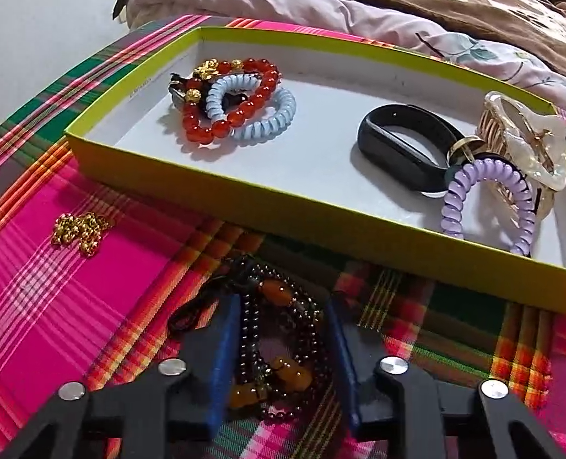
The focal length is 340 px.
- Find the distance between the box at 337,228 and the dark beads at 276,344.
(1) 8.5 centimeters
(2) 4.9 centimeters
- (2)
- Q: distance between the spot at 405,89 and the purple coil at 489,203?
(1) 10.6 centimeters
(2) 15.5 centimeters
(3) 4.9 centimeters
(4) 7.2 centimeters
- (1)
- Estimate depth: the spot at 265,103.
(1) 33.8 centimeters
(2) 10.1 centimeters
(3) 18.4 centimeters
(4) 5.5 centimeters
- (3)
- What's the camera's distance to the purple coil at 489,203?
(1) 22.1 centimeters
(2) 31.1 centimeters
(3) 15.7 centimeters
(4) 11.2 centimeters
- (3)
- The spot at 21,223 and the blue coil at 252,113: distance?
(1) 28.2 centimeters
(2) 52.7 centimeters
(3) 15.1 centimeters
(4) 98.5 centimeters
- (3)
